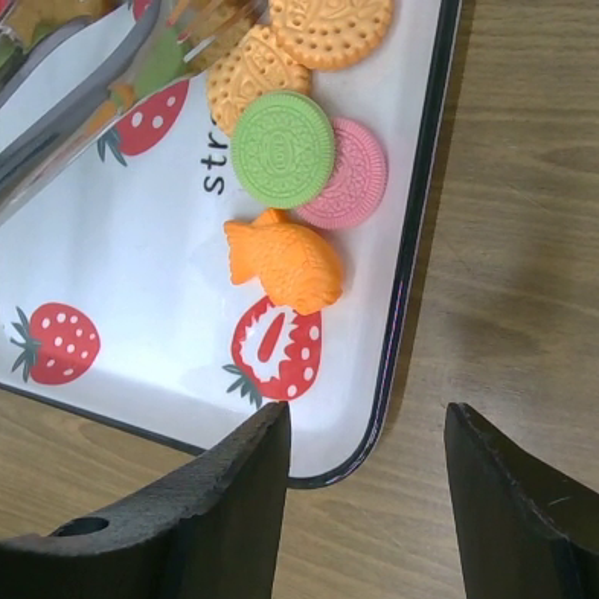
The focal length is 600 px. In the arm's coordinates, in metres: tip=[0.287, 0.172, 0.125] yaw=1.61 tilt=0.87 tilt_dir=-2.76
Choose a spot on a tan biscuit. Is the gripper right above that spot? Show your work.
Tan biscuit: at (253, 78)
Going straight down, the gripper lands at: (460, 389)
Error right in the picture: about -0.081 m
Error up in the picture: about 0.128 m
Picture right, in the arm's axes = (cos(yaw), sin(yaw)) = (cos(1.61), sin(1.61)) = (-0.039, 0.999)
Picture up, in the arm's axes = (-sin(yaw), cos(yaw)) = (-0.999, -0.039)
Move = error right * picture right + error up * picture up = -0.081 * (-0.039, 0.999) + 0.128 * (-0.999, -0.039) = (-0.125, -0.086) m
Target = tip + move = (0.287, 0.172) + (-0.125, -0.086) = (0.162, 0.086) m
Distance to move = sqrt((-0.125)^2 + (-0.086)^2) = 0.152 m
Lined up (within 0.02 m)? 0.152 >= 0.02, so no
